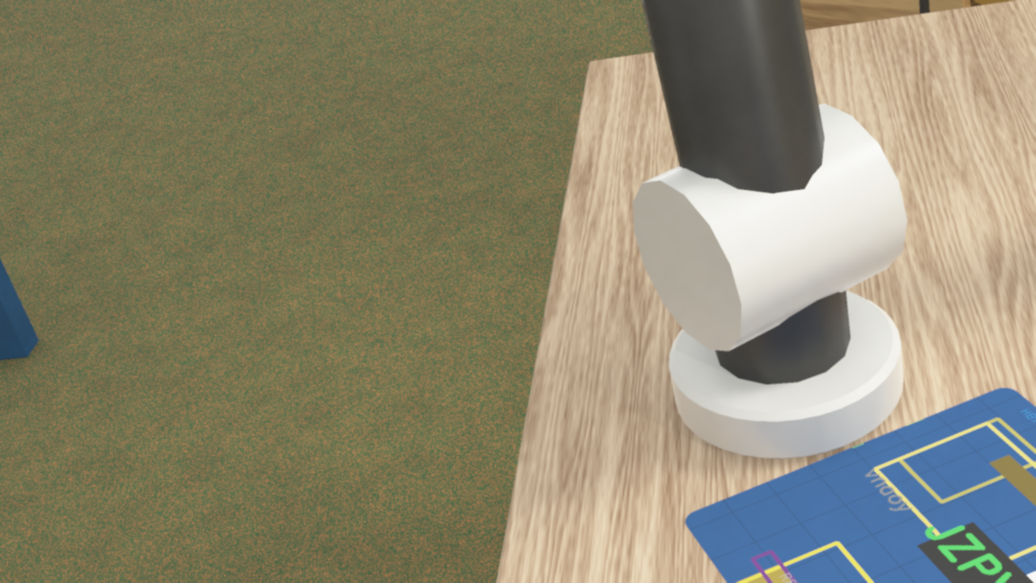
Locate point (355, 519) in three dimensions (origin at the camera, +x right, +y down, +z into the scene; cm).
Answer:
(-21.2, 29.8, 183.5)

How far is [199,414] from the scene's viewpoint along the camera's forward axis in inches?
83.29

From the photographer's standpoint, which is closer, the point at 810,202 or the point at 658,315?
the point at 810,202

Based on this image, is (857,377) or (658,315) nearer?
(857,377)

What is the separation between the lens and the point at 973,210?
3.231 ft

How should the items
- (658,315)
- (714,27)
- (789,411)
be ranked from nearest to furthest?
(714,27)
(789,411)
(658,315)

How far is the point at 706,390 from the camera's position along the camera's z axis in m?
0.82

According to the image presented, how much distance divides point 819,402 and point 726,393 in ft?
0.18

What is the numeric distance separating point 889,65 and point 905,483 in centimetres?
53.2

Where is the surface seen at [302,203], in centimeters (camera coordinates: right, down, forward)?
(-40.5, -16.5, 263.6)

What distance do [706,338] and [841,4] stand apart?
1010 mm

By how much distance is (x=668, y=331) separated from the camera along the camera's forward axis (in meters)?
0.94

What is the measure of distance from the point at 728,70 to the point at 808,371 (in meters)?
0.19

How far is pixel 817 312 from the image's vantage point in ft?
2.58

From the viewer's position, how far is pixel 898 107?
3.721 feet

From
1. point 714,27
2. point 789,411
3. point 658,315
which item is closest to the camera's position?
point 714,27

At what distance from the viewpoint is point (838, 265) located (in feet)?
2.51

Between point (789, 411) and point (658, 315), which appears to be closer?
point (789, 411)

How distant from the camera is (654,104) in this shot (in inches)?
48.42

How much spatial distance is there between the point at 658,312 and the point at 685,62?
0.885ft

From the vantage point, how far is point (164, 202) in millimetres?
2766

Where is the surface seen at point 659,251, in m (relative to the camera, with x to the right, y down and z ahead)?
(0.081, -0.023, 0.803)

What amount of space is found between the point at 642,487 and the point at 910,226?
1.018 ft
